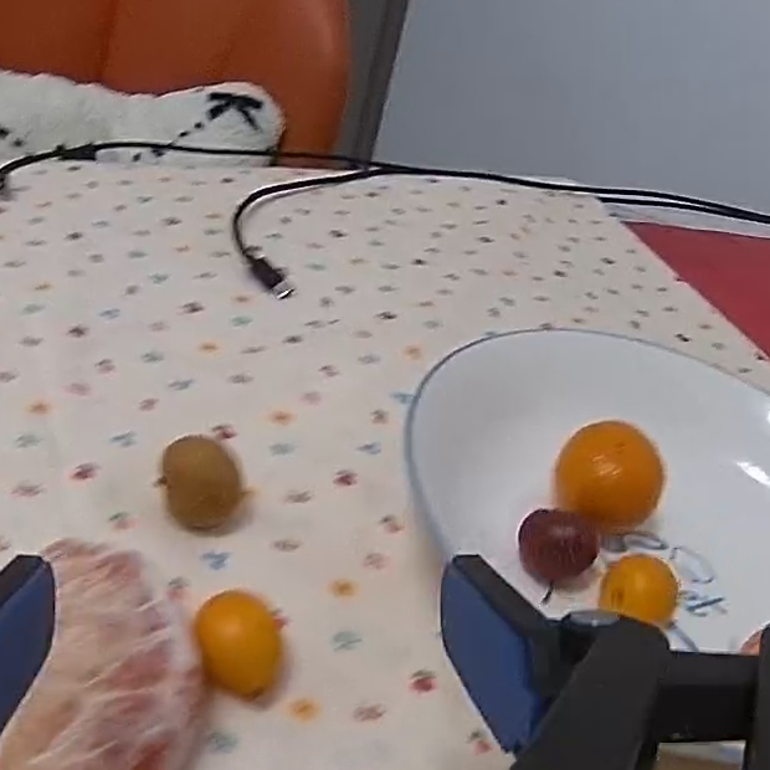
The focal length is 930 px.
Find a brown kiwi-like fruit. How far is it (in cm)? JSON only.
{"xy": [196, 468], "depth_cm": 27.3}
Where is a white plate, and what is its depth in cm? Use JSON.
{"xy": [769, 519], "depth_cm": 31.4}
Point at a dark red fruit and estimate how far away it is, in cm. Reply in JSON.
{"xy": [555, 542], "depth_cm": 26.9}
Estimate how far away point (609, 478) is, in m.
0.284
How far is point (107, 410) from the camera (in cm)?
32.4
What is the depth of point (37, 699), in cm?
20.7
